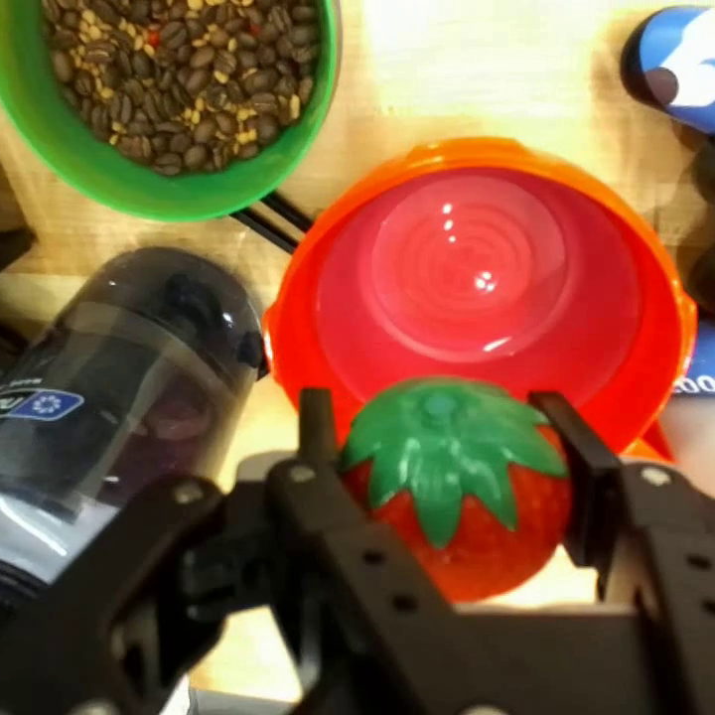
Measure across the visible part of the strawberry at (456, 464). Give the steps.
Real size ≈ 4.4 cm
Endpoints: (387, 389), (545, 562)
Size in pixels = √((545 - 387)² + (562 - 389)²) = 234 px
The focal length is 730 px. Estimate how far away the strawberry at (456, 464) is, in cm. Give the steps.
Depth = focal length × real size / size in pixels = 730 × 4.4 / 234 = 13.7 cm
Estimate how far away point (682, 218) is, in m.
0.294
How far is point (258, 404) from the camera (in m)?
0.377
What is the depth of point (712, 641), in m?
0.079
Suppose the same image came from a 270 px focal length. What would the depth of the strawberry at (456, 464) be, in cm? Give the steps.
Depth = focal length × real size / size in pixels = 270 × 4.4 / 234 = 5.1 cm
